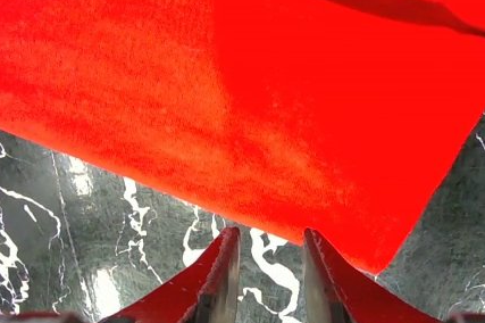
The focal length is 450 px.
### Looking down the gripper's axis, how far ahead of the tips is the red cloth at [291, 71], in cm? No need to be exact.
8 cm

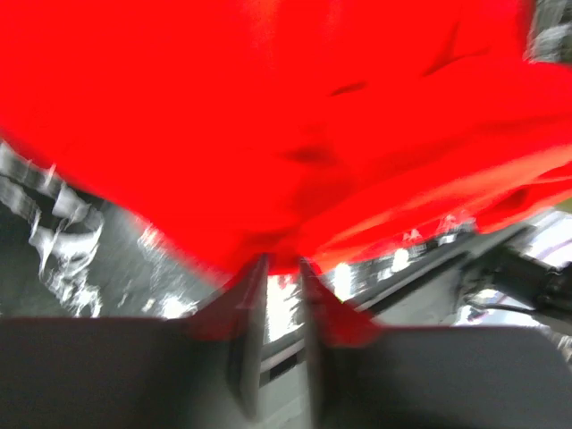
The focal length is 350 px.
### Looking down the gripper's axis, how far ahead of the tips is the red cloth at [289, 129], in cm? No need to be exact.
7 cm

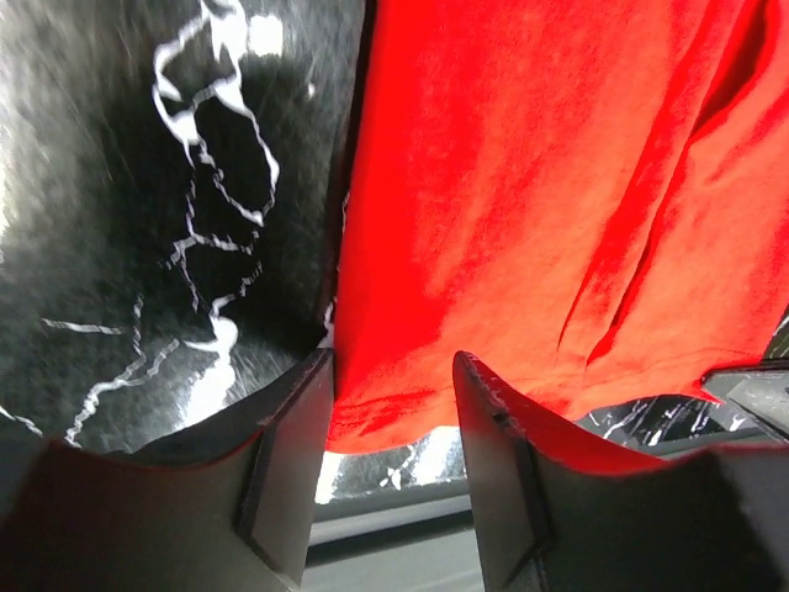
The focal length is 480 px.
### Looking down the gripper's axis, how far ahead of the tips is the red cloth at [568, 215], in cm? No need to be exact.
5 cm

